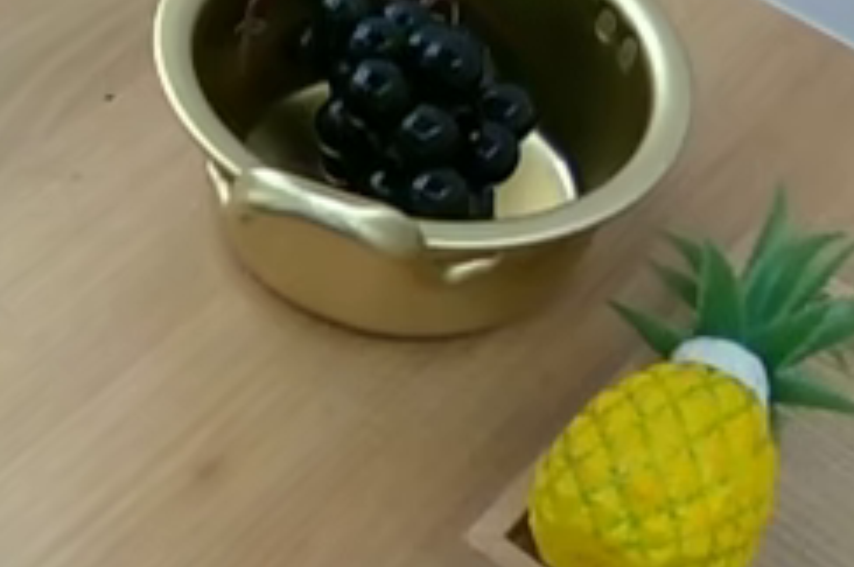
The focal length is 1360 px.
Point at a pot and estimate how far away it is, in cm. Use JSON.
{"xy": [565, 26], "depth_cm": 46.8}
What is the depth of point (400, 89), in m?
0.421
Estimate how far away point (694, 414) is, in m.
0.341
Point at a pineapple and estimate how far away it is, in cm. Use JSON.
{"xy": [652, 498], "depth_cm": 32.7}
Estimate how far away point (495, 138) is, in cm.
41.6
